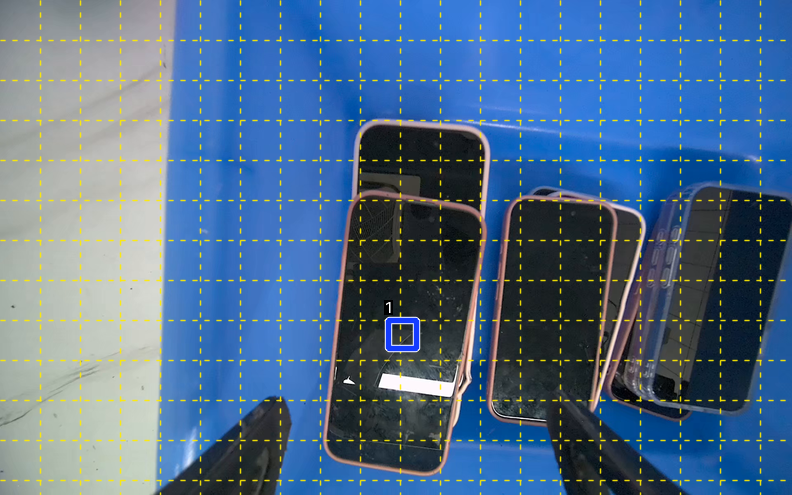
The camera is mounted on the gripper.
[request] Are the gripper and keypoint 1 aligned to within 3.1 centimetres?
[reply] Yep
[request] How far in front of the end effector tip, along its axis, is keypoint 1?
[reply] About 5.2 centimetres
